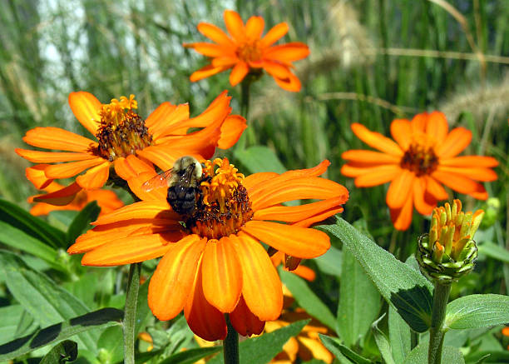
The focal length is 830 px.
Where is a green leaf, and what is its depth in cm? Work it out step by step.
Position in the image: (389, 276)
Edges: (337, 217), (430, 321)
Size in pixels = √((430 − 337)² + (321 − 217)²) = 140 px
Actual size ≈ 2.9 cm
Depth = focal length × actual size / size in pixels = 830 × 2.9 / 140 = 17.2 cm
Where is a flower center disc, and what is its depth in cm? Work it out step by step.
Position in the image: (220, 202)
Edges: (214, 238), (227, 159)
Size in pixels = √((227 − 214)² + (238 − 159)²) = 80 px
Actual size ≈ 1.8 cm
Depth = focal length × actual size / size in pixels = 830 × 1.8 / 80 = 18.7 cm
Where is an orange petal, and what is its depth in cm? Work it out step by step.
Position in the image: (127, 251)
Edges: (81, 260), (180, 236)
Size in pixels = √((180 − 81)² + (260 − 236)²) = 102 px
Actual size ≈ 2.1 cm
Depth = focal length × actual size / size in pixels = 830 × 2.1 / 102 = 17.1 cm
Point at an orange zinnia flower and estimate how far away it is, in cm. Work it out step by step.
Position in the image: (218, 243)
Edges: (83, 263), (340, 211)
Size in pixels = √((340 − 83)² + (263 − 211)²) = 262 px
Actual size ≈ 5.4 cm
Depth = focal length × actual size / size in pixels = 830 × 5.4 / 262 = 17.1 cm
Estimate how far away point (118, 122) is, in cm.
21.9
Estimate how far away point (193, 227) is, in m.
0.184
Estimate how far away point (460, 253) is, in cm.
16.2
